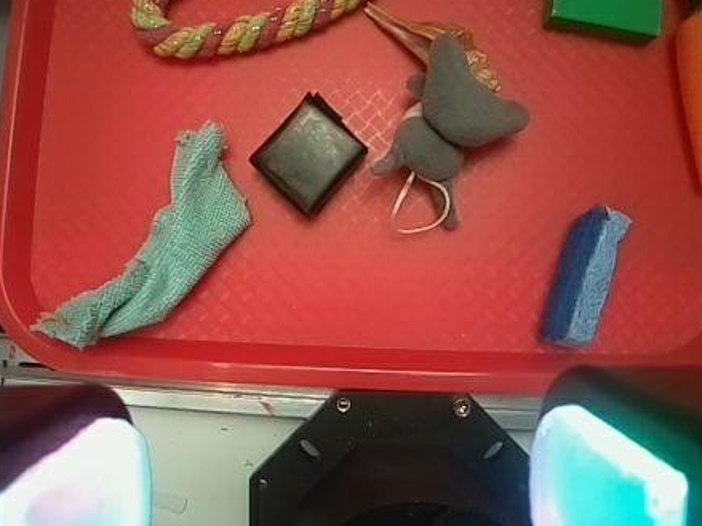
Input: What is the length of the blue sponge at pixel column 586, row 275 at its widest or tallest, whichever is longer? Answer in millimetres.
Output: About 73 mm.
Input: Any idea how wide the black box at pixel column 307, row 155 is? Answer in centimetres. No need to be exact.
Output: Something like 5 cm.
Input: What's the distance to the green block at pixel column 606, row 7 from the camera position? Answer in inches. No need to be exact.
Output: I'd say 11 in.
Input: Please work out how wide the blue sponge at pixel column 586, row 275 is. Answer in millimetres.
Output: That'd be about 27 mm.
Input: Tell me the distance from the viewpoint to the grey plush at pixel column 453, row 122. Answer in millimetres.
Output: Close to 245 mm.
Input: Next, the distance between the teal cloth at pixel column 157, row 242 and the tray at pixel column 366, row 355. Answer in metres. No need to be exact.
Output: It comes to 0.12 m.
